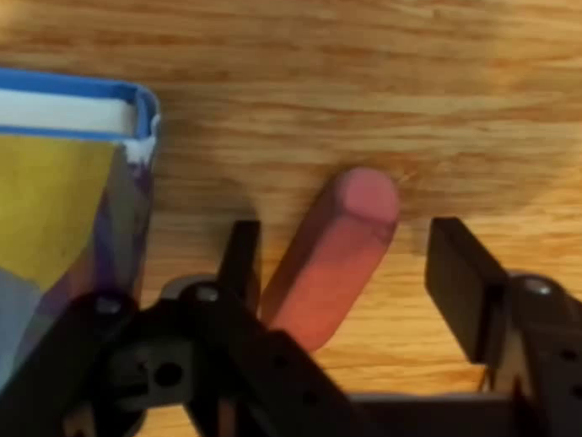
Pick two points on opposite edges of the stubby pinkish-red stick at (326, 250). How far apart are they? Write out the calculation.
True size ≈ 2.2 cm
Opposite edges: (297, 232), (371, 278)
Apparent size = √((371 − 297)² + (278 − 232)²) = 87 px
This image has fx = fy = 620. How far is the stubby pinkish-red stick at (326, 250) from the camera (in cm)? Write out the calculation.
Distance = focal length × true size ÷ apparent size = 620 × 2.2 ÷ 87 = 15.7 cm
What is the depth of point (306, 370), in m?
0.093
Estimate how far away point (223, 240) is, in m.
0.165
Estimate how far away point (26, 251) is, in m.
0.118
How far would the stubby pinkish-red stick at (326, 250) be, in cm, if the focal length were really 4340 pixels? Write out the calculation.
Distance = focal length × true size ÷ apparent size = 4340 × 2.2 ÷ 87 = 109.7 cm
